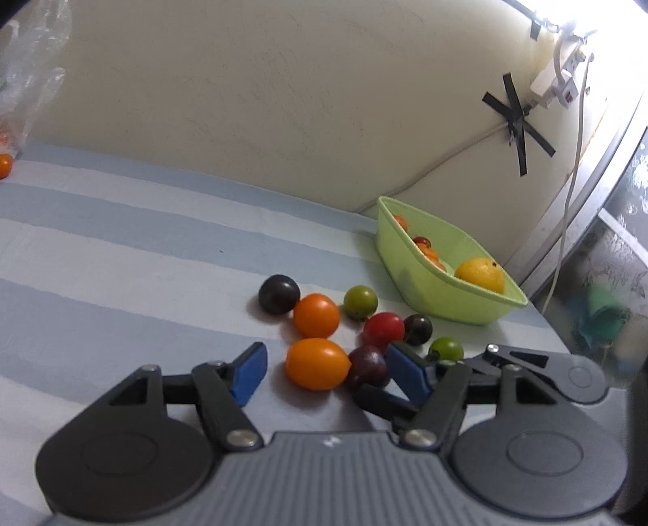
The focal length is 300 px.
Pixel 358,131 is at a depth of 0.344 m.
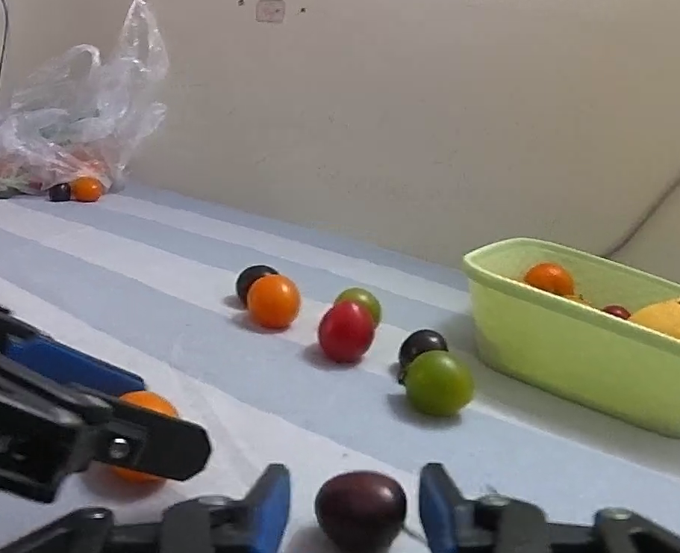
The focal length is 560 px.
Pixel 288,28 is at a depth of 0.512 m.
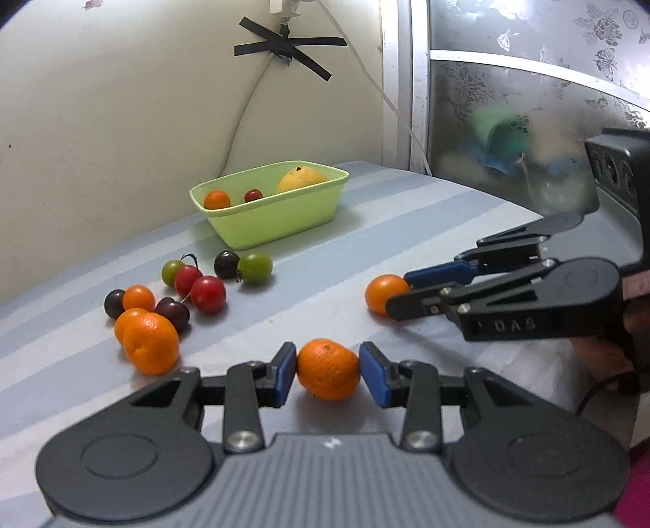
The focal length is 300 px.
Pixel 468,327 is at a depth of 0.132 m.
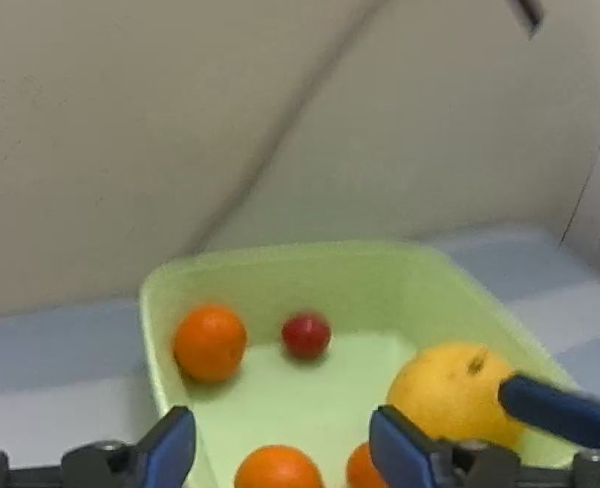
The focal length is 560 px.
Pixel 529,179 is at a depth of 0.459 m.
